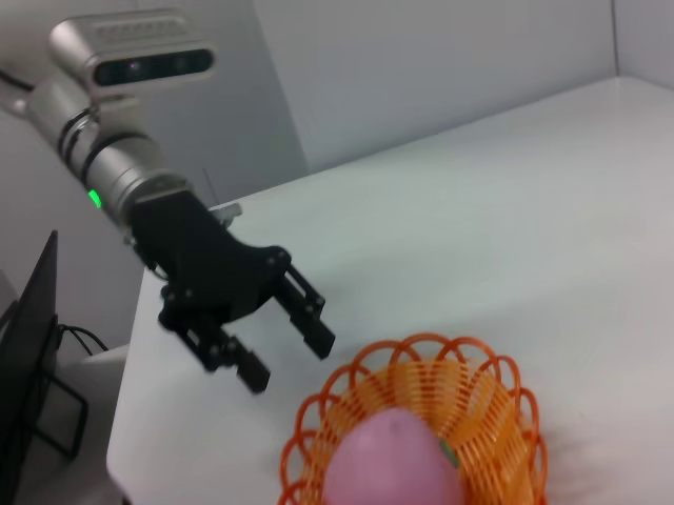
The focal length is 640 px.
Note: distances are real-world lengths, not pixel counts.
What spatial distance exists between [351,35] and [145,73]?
1.253 feet

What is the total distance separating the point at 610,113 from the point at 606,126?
1.39 inches

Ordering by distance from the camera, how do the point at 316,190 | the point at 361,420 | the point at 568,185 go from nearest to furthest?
the point at 361,420 < the point at 568,185 < the point at 316,190

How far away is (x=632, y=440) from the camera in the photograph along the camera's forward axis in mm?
324

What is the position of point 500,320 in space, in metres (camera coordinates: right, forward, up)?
(0.107, 0.434, -0.045)

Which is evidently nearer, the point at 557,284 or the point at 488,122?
the point at 557,284

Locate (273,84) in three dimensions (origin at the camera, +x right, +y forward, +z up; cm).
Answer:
(-10.9, 98.9, 26.2)

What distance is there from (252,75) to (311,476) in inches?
30.42

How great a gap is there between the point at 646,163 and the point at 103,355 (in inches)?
30.96

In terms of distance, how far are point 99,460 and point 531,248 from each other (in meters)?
0.571

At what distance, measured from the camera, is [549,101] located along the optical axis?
0.757 metres

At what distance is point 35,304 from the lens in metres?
0.768

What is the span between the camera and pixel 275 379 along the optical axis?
1.458ft

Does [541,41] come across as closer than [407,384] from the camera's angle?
No

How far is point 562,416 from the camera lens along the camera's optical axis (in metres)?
0.349

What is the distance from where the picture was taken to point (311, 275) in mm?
558

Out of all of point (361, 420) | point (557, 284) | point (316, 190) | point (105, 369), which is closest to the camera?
point (361, 420)

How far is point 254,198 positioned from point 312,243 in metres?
0.168

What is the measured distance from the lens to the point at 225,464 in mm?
385

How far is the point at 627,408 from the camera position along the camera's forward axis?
0.342 meters

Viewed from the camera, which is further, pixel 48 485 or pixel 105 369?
pixel 105 369

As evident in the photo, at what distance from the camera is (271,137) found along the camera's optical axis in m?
1.034

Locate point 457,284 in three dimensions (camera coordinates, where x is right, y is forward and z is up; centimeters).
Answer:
(8.6, 48.4, -2.3)
